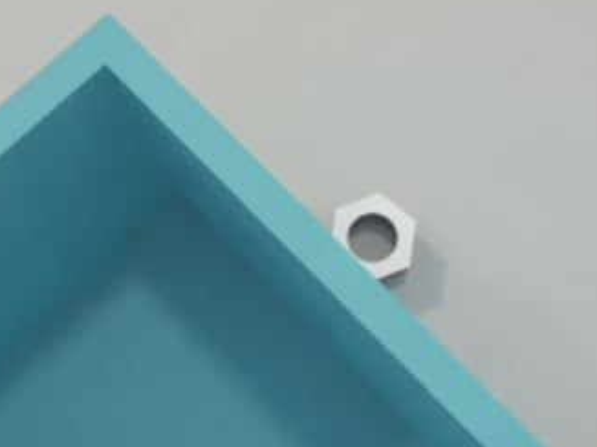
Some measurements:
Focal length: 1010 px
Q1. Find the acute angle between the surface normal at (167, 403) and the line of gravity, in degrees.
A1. 0

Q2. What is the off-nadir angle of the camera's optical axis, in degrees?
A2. 13

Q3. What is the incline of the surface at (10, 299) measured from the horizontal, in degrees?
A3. 90

